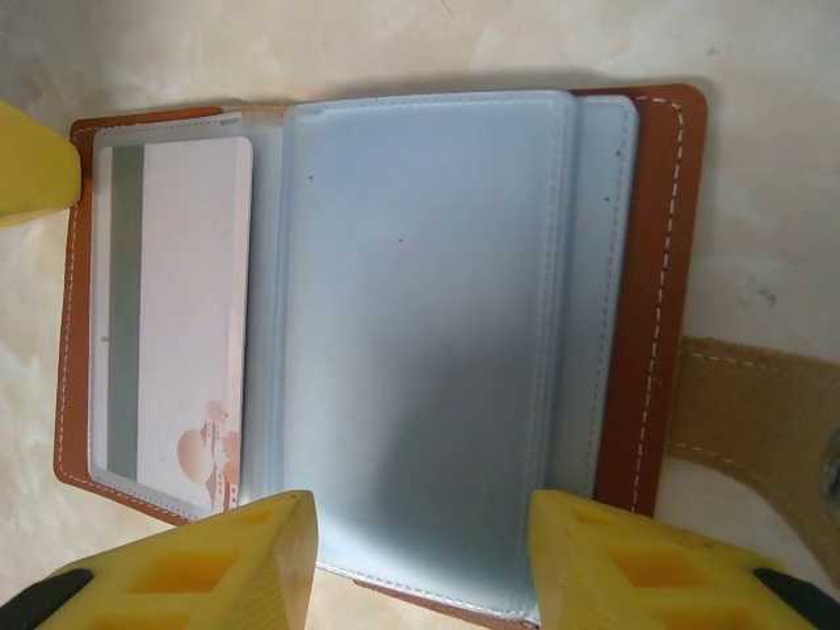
> Which direction, left or right, should a viewer glance to move from the grey-blue sleeve page at 420,328 over to the pale credit card at 171,315 in this picture?
Left
> With the camera looking straight north, which compass direction, west or east, leads from the grey-blue sleeve page at 420,328 toward the pale credit card at 171,315?
West
